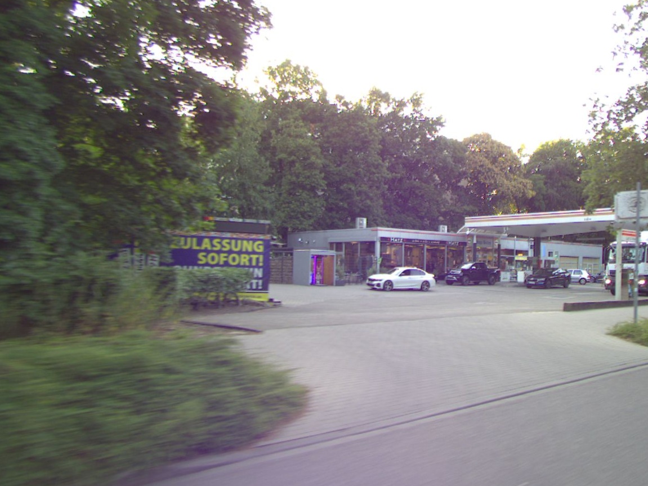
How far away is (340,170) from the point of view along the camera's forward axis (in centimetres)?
5704

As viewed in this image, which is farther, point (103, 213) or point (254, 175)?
point (254, 175)

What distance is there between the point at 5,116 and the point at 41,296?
11.1 feet

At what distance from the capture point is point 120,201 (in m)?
15.7

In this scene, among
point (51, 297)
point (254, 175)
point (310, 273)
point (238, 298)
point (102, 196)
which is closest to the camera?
point (51, 297)

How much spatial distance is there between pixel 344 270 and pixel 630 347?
27889mm

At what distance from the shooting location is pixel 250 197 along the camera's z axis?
5046 cm

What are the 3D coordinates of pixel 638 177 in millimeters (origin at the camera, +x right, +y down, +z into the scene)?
(8156, -1646, 13837)

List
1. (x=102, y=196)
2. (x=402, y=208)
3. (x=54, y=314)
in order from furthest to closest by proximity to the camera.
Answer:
(x=402, y=208) > (x=102, y=196) > (x=54, y=314)

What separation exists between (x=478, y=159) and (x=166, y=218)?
6106 cm

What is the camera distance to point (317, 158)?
54.4 m

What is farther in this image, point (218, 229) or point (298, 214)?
point (298, 214)

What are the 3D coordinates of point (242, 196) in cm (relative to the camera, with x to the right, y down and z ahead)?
(-752, -421, 5416)

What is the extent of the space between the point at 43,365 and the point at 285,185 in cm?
5245

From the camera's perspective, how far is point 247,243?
22913 millimetres

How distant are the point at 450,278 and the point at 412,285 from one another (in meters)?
9.46

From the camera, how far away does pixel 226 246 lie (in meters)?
22.7

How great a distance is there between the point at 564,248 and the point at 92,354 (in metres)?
59.7

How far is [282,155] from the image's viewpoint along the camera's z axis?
183 ft

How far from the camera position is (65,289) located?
9811 mm

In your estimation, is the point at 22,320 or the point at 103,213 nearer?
the point at 22,320

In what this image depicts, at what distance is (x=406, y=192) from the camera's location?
68383 millimetres

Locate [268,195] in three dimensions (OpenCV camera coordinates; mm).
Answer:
(-4893, -4112, 51993)
